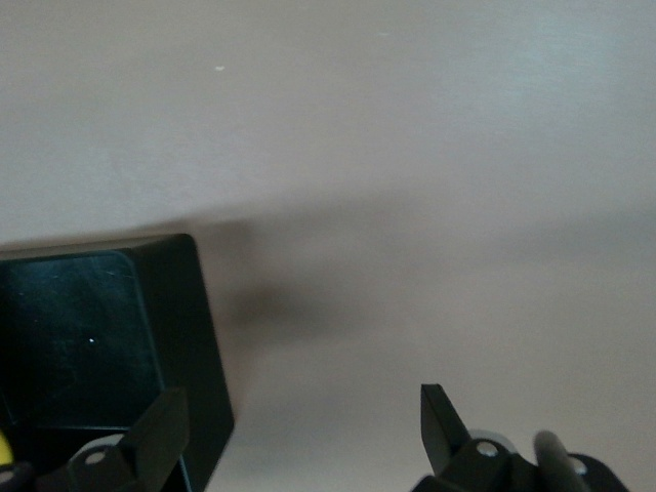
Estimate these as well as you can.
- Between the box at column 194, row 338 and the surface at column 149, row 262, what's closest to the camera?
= surface at column 149, row 262
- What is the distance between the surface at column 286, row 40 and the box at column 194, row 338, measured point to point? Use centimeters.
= 26.4
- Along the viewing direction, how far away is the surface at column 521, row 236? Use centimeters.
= 31.9
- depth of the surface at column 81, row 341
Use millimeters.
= 396
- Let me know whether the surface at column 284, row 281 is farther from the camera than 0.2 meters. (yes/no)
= yes
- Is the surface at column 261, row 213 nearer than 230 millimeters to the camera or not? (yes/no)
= no
